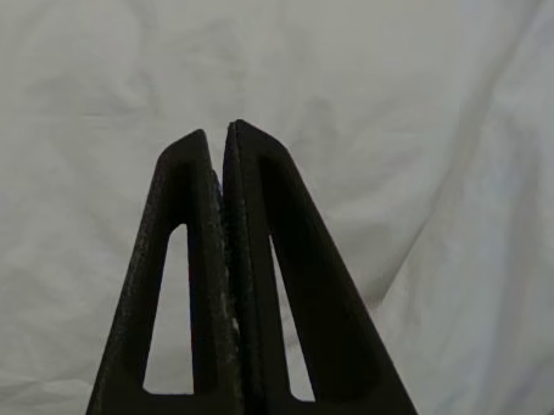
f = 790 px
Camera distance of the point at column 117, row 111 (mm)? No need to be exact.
457 mm
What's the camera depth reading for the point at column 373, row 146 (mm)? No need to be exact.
455 mm
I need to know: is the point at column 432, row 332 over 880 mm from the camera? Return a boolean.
false
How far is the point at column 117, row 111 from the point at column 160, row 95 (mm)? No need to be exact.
27 mm
